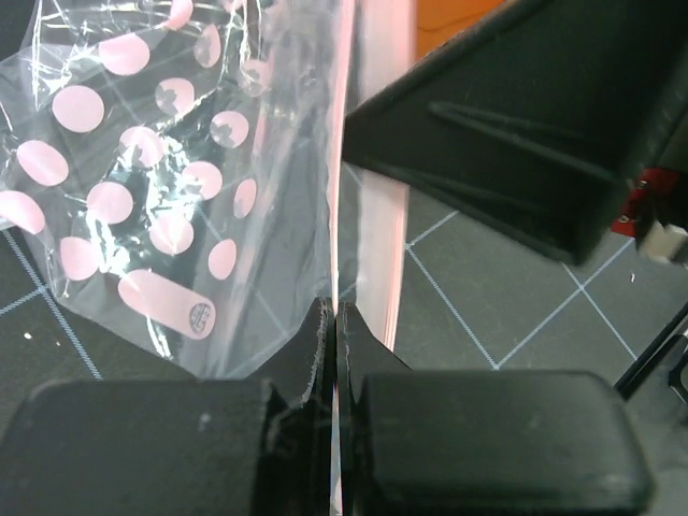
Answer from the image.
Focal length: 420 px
Does the gap between the lens and pixel (187, 390) exceed 1.8 inches? Yes or no?
No
Does the gap between the lens and pixel (583, 101) exceed 1 inch? Yes or no?
Yes
Does the gap between the lens and pixel (470, 461) exceed 0.7 inches? Yes or no?
Yes
Does the gap between the lens and pixel (402, 288) exceed 9 inches? Yes or no?
Yes
Does the gap between the lens and pixel (626, 264) exceed 8 inches? Yes or no?
Yes
